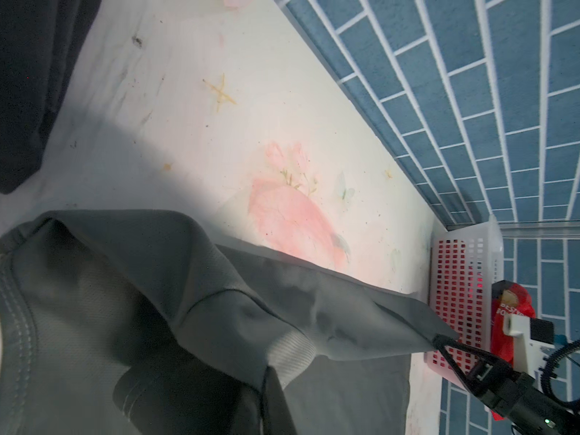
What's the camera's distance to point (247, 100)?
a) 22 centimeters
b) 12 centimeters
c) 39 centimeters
a

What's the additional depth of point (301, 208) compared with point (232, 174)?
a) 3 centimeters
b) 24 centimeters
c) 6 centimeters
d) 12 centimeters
c

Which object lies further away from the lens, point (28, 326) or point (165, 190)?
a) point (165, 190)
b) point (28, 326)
a

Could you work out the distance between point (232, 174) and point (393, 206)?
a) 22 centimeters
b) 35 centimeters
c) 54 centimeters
b

